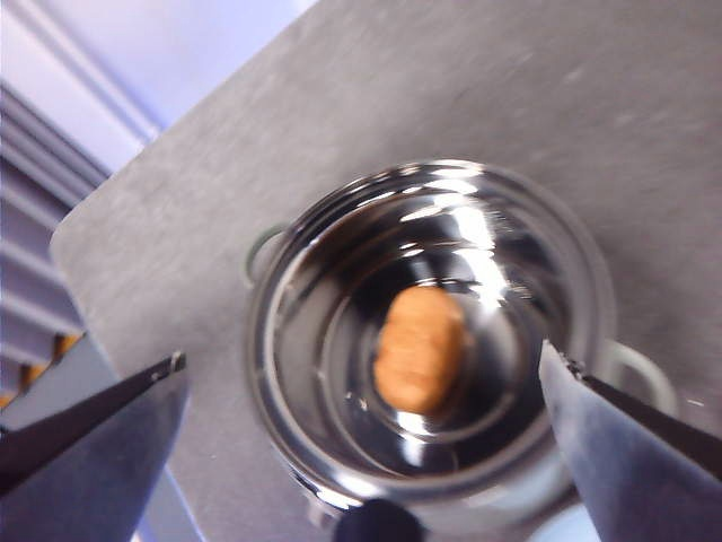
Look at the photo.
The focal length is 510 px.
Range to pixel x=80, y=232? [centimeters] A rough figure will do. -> Roughly 69 cm
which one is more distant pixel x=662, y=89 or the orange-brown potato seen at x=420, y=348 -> Pixel x=662, y=89
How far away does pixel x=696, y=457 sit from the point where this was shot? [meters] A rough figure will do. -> Roughly 0.08 m
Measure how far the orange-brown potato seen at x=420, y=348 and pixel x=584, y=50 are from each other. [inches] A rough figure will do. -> Roughly 16 in
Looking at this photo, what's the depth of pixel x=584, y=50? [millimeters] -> Roughly 562 mm
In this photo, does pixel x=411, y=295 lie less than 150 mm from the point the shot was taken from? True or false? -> False
